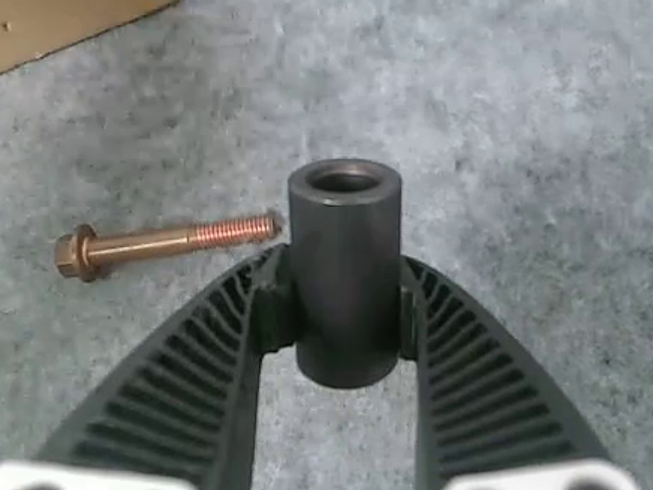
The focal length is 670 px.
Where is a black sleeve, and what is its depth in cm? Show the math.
Location: (345, 264)
Edges: (345, 159), (345, 388)
Size in pixels = 388 - 159 = 229 px
Real size ≈ 4.3 cm
Distance = focal length * real size / size in pixels = 670 * 4.3 / 229 = 12.6 cm
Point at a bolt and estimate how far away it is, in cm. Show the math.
Location: (169, 240)
Edges: (54, 255), (269, 240)
Size in pixels = sqrt((269 - 54)^2 + (255 - 240)^2) = 216 px
Real size ≈ 7.3 cm
Distance = focal length * real size / size in pixels = 670 * 7.3 / 216 = 22.6 cm
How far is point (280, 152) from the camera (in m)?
0.259
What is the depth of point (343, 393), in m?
0.220
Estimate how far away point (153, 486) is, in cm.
7.3
